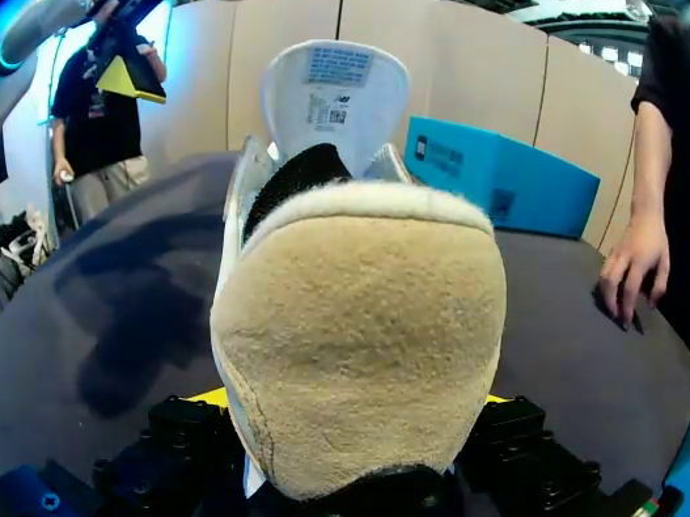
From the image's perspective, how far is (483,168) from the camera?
0.35 m

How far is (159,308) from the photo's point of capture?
0.18 metres

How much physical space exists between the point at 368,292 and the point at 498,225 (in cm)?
40.7

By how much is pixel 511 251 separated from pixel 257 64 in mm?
1811

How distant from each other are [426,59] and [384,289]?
193.6 cm

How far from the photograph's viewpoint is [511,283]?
0.25 m

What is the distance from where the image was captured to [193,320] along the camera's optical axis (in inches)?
6.78

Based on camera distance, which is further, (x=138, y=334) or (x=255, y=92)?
(x=255, y=92)

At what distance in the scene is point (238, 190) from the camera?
108 millimetres

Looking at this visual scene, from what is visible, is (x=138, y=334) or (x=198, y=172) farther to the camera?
(x=198, y=172)

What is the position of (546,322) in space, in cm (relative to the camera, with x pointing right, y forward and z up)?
(18.4, 19.8, -5.4)

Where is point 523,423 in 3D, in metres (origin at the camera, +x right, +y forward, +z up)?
(0.054, 0.059, -0.048)

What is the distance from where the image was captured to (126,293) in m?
0.19

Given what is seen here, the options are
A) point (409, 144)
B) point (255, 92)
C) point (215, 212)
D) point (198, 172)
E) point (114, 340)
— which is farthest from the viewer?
point (255, 92)

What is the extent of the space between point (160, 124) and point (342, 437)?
2.28 m

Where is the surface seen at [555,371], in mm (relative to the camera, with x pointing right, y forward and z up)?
(160, 150, -81)

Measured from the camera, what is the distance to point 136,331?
15.4cm

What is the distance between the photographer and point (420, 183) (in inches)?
21.42

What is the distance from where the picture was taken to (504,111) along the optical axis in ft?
4.78

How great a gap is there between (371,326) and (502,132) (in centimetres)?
204.4

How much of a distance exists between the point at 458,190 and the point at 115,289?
478mm

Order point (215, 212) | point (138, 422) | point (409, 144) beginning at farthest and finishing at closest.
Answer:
point (409, 144)
point (215, 212)
point (138, 422)
